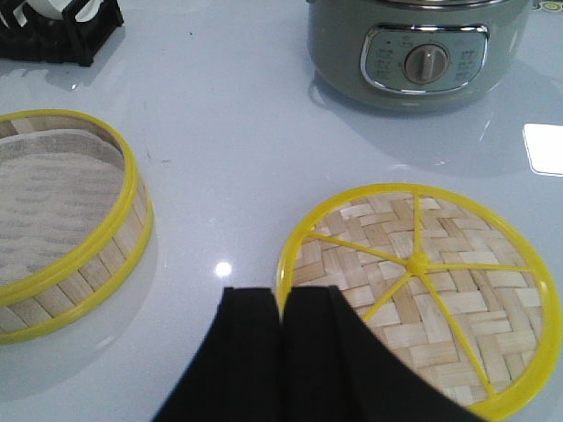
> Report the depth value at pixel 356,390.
2.9 inches
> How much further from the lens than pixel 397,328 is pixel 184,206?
4.7 inches
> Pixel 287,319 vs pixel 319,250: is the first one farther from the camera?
No
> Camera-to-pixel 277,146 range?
19.8 inches
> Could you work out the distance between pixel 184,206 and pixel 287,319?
14.3 inches
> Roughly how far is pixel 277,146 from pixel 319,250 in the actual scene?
6.4 inches
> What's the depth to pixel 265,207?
17.7 inches
